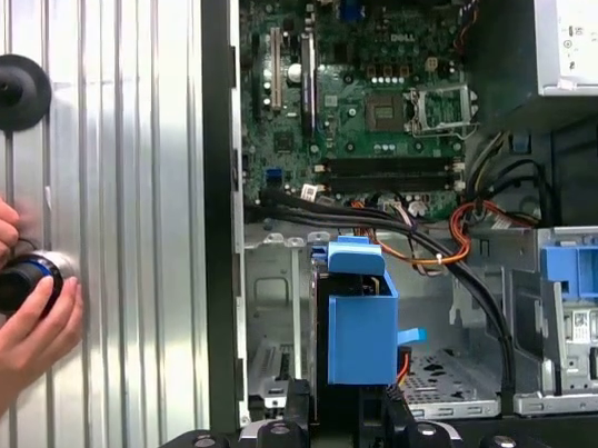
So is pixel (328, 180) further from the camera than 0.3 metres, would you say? yes
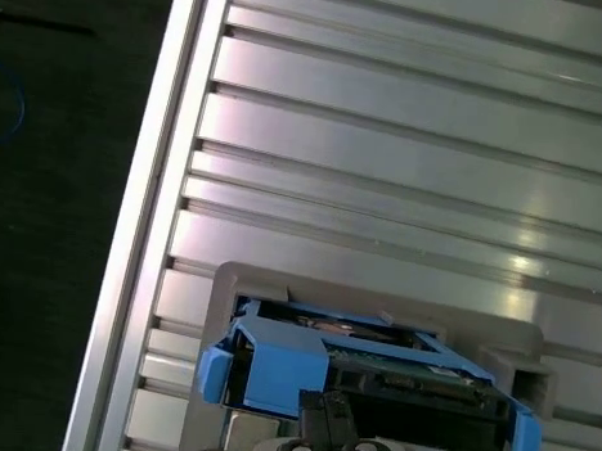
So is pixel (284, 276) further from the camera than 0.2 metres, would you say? yes
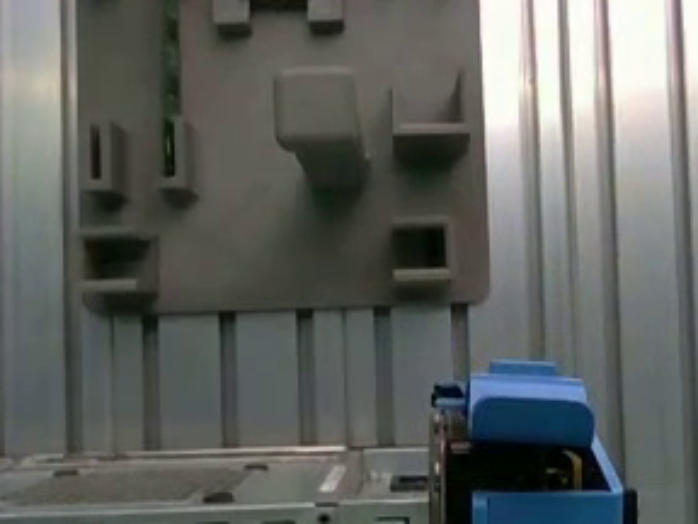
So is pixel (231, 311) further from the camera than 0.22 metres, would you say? yes
